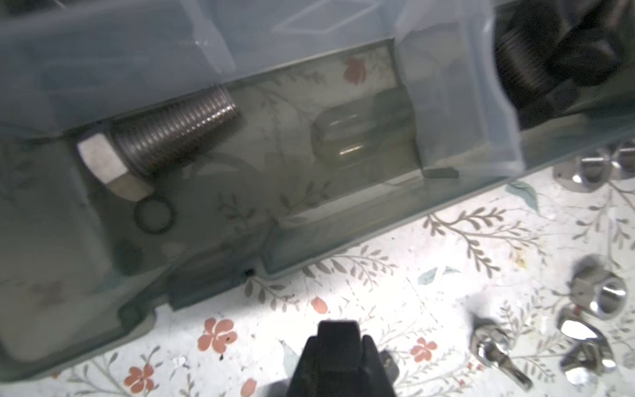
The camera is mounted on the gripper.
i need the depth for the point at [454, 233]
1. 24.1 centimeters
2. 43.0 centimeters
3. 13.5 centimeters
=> 3.
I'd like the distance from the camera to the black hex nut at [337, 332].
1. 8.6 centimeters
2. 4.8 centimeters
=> 1.
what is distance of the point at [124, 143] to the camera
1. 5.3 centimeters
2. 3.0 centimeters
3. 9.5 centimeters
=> 3.
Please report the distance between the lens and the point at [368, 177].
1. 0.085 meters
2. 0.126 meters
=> 2.
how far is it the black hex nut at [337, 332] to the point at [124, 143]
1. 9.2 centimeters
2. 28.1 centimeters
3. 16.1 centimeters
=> 1.
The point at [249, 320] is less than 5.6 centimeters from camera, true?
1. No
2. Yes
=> 1.
